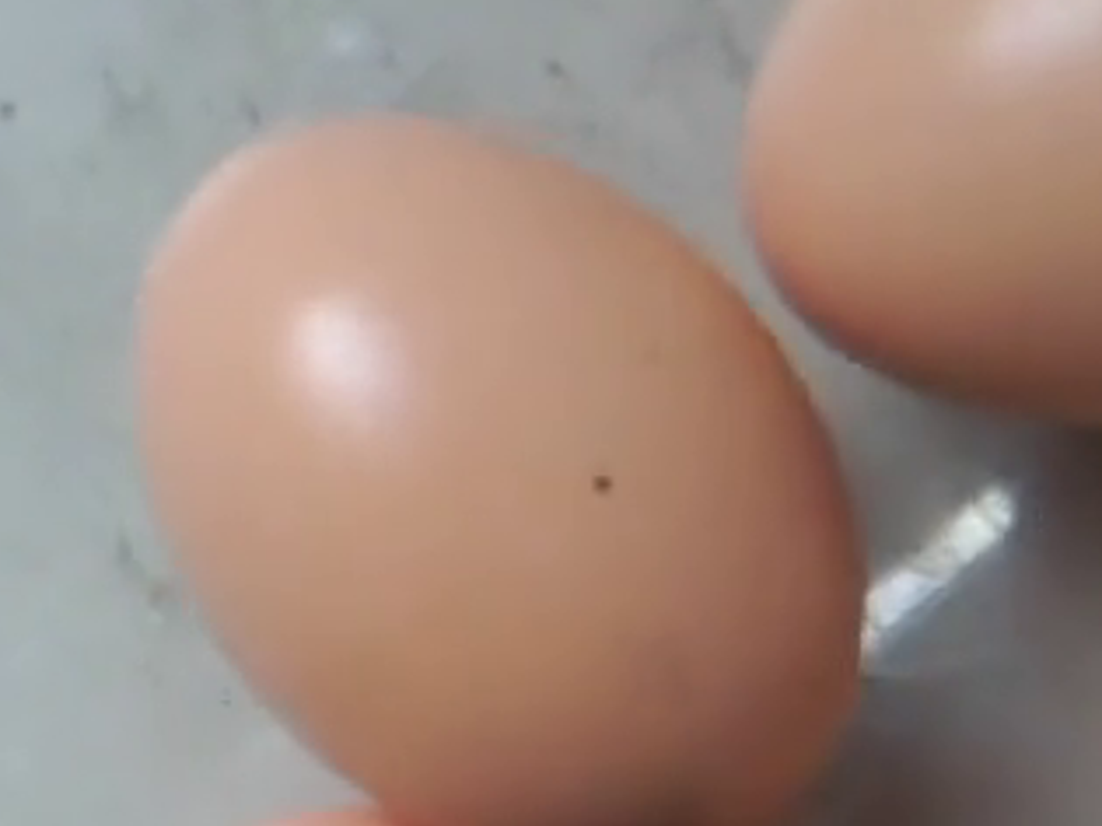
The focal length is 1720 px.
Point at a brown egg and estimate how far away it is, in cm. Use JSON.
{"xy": [502, 491], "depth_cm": 9.8}
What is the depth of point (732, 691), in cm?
10.0
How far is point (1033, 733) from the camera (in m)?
0.14
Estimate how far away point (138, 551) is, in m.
0.15
